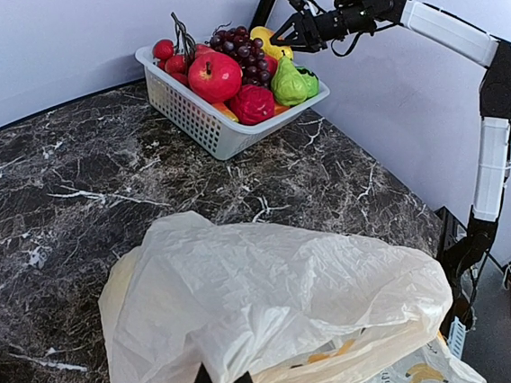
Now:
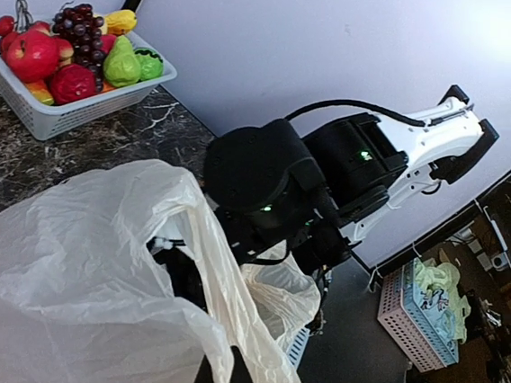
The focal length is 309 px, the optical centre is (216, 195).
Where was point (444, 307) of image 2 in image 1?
out of view
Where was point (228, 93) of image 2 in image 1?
[367, 106]
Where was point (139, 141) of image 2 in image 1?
[306, 157]
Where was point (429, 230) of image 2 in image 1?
out of view
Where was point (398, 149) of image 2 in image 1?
out of view
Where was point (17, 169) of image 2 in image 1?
[206, 189]
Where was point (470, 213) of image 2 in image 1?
out of view
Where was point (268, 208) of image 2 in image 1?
moved
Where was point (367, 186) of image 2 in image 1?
moved
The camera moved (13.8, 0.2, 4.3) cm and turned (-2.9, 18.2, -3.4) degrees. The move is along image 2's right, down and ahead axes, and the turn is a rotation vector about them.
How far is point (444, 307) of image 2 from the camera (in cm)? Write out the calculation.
Match in image 1: out of view, so can't triangulate
Estimated depth ≈ 58.9 cm
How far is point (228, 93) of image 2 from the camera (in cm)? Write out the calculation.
Match in image 1: (367, 106)
Lens distortion: too large to triangulate
Estimated depth ≈ 75.4 cm
